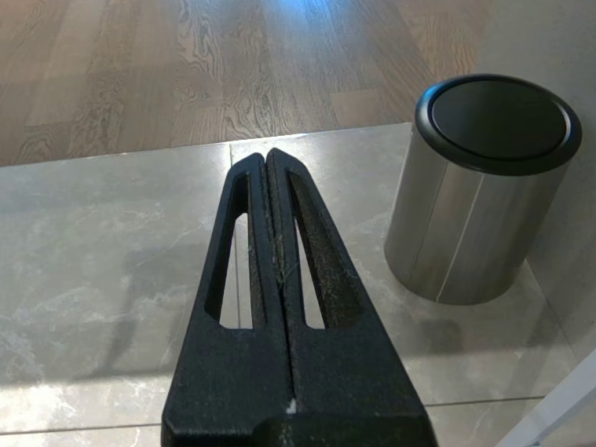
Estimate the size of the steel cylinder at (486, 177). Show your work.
Actual size ~ 35.9 cm
Edges: (458, 304), (509, 77)
Apparent size = sqrt((509 - 458)**2 + (304 - 77)**2) = 233 px
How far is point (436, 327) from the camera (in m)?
0.80
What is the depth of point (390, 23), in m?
1.38
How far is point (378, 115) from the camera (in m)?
1.14
